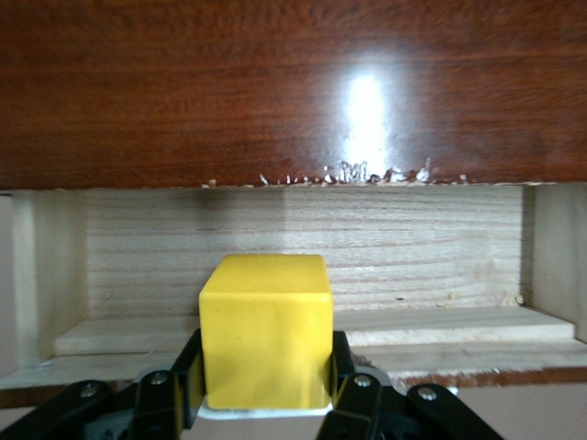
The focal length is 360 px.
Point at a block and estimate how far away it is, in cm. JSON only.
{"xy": [266, 304], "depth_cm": 13.2}
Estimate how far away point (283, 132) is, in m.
0.147
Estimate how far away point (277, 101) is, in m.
0.147
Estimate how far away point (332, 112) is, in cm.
14.9
